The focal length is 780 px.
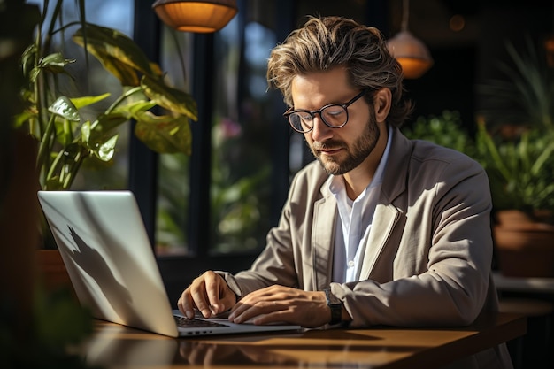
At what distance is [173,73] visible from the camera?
575 cm

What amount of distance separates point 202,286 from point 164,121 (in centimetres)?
70

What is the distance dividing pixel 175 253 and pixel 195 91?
99 centimetres

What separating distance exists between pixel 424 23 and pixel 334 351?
1018 cm

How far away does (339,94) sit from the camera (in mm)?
2299

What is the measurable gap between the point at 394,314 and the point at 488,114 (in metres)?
6.28

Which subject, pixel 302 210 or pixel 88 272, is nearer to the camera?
pixel 88 272

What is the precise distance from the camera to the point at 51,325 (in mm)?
936

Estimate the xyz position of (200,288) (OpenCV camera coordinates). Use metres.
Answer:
(-0.20, 0.27, 2.04)

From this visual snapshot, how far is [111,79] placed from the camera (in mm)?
5230

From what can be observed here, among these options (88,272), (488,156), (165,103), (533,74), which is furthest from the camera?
(533,74)

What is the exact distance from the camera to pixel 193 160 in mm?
4465

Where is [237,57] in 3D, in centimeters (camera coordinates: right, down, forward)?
(-31, -101, 621)

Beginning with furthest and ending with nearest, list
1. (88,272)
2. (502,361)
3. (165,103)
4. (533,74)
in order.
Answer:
(533,74) → (165,103) → (502,361) → (88,272)

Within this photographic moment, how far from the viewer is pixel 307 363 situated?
4.45ft

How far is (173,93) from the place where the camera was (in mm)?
2488

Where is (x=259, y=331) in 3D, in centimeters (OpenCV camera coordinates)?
(-4, 32, 170)

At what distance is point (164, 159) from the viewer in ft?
19.8

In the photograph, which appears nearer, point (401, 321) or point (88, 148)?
point (401, 321)

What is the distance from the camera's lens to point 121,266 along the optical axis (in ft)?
5.16

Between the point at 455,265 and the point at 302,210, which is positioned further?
the point at 302,210

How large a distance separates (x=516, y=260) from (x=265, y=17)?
9.09ft

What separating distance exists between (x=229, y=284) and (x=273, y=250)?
41 cm
